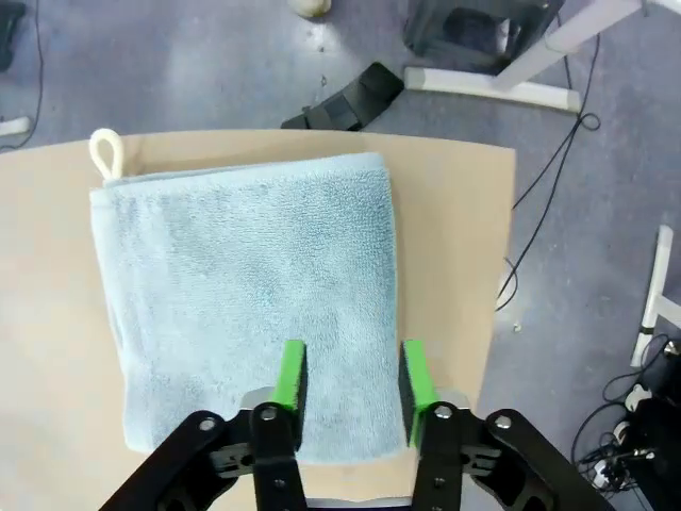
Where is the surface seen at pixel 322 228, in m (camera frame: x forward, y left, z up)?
(0.180, 0.009, 0.016)

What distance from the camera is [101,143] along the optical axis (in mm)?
184

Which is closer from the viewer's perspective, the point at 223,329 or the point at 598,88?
the point at 223,329

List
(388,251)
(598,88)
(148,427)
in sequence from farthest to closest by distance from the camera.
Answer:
(598,88) > (148,427) > (388,251)

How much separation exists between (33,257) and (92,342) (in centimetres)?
8.4

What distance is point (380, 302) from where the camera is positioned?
7.24 inches

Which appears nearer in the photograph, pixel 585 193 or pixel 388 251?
pixel 388 251

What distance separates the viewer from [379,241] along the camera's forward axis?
0.18 m

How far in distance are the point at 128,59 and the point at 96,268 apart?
47.95 inches

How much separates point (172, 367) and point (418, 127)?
960 millimetres

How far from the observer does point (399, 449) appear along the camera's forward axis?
0.665ft

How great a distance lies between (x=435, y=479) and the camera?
0.08 m

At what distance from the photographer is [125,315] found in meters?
0.21

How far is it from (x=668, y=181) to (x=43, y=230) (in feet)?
4.94

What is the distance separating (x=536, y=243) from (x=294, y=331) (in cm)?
104.9

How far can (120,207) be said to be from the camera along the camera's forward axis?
0.657 ft

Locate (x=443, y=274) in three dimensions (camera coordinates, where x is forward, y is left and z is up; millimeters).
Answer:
(202, -54, -6)

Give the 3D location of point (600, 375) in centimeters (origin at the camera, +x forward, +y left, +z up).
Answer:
(110.9, -91.2, -39.4)

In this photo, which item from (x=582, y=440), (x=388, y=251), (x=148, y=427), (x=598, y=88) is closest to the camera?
(x=388, y=251)

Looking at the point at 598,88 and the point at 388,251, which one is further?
the point at 598,88

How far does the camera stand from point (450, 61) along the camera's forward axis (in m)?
0.95

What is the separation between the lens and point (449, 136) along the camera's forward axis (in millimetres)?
1004

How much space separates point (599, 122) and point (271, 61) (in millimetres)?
999
